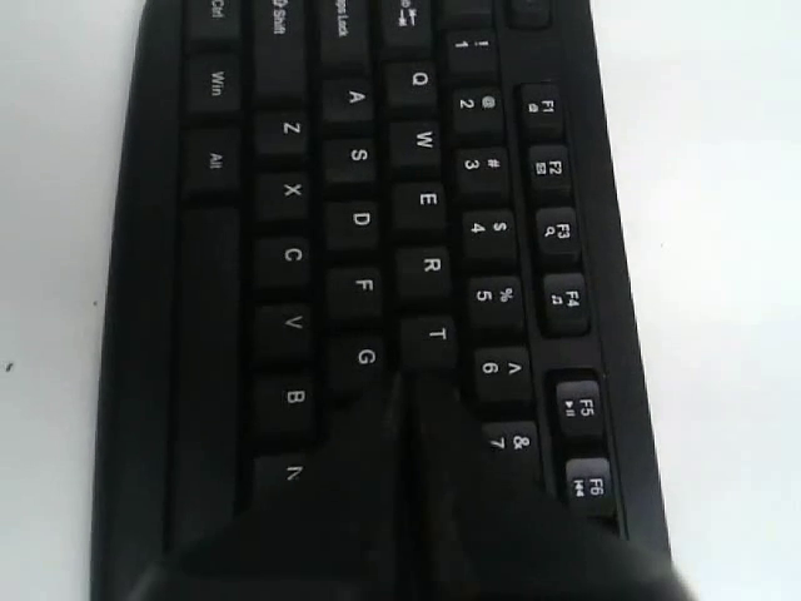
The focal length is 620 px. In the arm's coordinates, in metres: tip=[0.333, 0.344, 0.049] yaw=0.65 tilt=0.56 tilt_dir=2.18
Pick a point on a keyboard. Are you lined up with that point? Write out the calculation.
Keyboard: at (368, 184)
Spot straight below the gripper: (398, 437)
Error right in the picture ≈ -0.009 m
Error up in the picture ≈ 0.069 m
Picture right, in the arm's axes = (cos(yaw), sin(yaw)) = (cos(0.65), sin(0.65)) = (0.796, 0.605)
Picture up, in the arm's axes = (-sin(yaw), cos(yaw)) = (-0.605, 0.796)
Move = error right × picture right + error up × picture up = -0.009 × (0.796, 0.605) + 0.069 × (-0.605, 0.796) = (-0.049, 0.049) m
Target = tip + move = (0.333, 0.344) + (-0.049, 0.049) = (0.284, 0.393) m
Length of the move = √((-0.049)² + 0.049²) = 0.069 m
Lined up (within 0.02 m)? 0.069 ≥ 0.02, so no
